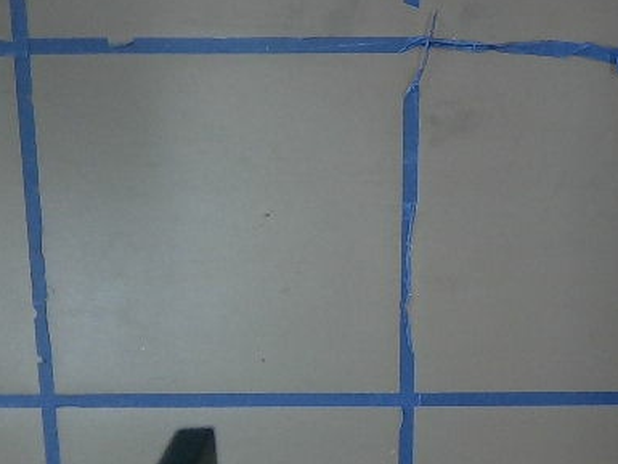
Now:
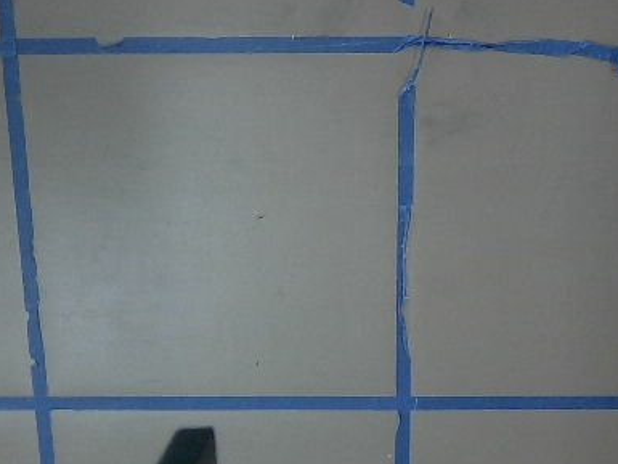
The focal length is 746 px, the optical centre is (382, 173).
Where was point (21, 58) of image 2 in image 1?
[33, 58]
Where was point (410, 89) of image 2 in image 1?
[414, 89]
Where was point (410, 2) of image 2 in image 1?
[415, 4]
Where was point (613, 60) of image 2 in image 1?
[613, 61]
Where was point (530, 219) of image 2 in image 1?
[532, 216]
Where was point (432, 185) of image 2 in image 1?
[436, 183]
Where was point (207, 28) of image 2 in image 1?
[217, 28]
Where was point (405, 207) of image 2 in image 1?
[409, 205]
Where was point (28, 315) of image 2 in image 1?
[35, 312]
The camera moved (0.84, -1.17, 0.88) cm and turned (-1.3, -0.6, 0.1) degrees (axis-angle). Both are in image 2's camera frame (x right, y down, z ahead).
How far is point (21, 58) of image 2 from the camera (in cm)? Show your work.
Same point in image 1: (33, 58)
Lens distortion: small
Without the rotation = (33, 58) rotated by (1.3, 0.6, -0.1) degrees = (41, 42)
Disparity in x = 41 - 21 = 20 px
Pixels from centre = 41 - 382 = -341 px
Depth = (focal length * move right - pixels from centre * move ahead) / disparity = (746 * 0.84 - (-341) * 0.88) / 20 = (626.64 - (-300.08)) / 20 = 926.72 / 20 = 46.3 cm
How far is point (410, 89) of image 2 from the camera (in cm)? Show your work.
Same point in image 1: (414, 89)
Lens distortion: small
Without the rotation = (414, 89) rotated by (1.3, 0.6, -0.1) degrees = (422, 72)
Disparity in y = 72 - 89 = -17 px
Pixels from centre = 72 - 173 = -101 px
Depth = (focal length * move down - pixels from centre * move ahead) / disparity = (746 * (-1.17) - (-101) * 0.88) / (-17) = (-872.82 - (-88.88)) / (-17) = -783.94 / (-17) = 46.1 cm
